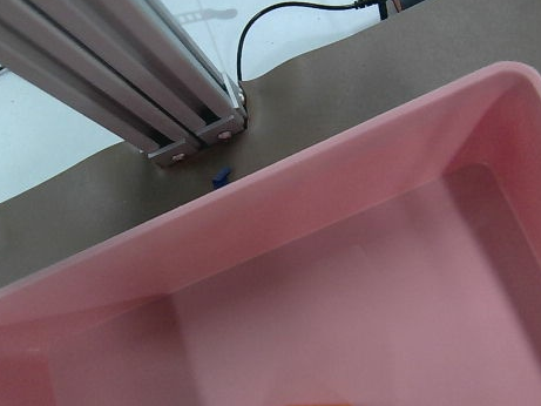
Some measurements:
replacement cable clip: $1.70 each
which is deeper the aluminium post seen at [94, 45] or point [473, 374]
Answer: Comparing the aluminium post seen at [94, 45] with point [473, 374], the object at greater depth is point [473, 374].
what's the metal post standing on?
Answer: a dull brown, sheet-like covering
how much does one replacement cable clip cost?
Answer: $1.70
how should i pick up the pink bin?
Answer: hold it by the rim on opposite sides and lift it evenly.
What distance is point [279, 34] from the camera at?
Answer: Measured from the camera, point [279, 34] is 48.0 centimeters away.
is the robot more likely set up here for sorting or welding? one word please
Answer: sorting
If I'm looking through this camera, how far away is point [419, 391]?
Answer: The depth of point [419, 391] is 29.0 centimeters.
